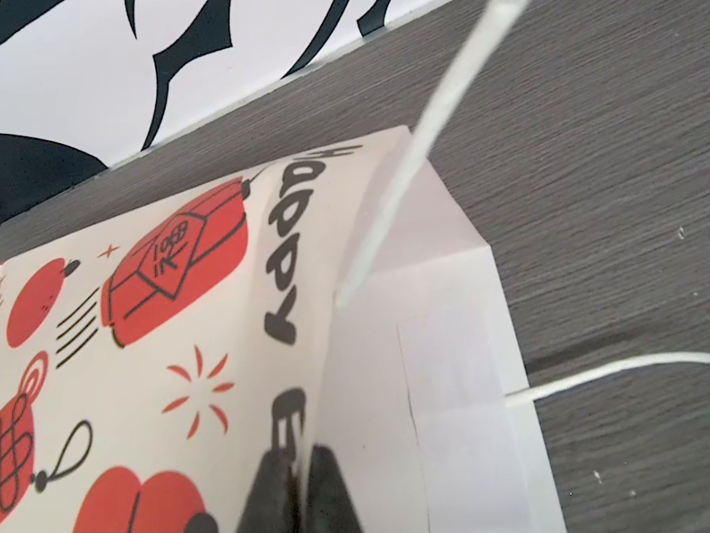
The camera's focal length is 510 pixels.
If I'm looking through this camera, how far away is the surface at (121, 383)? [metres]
0.141 metres
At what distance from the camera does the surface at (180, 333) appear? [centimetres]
13.4 centimetres
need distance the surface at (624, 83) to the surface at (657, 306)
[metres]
0.125 metres
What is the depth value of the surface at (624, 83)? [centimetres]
30.3 centimetres
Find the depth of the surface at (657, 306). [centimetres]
25.6 centimetres
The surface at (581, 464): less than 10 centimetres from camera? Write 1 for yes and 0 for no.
0
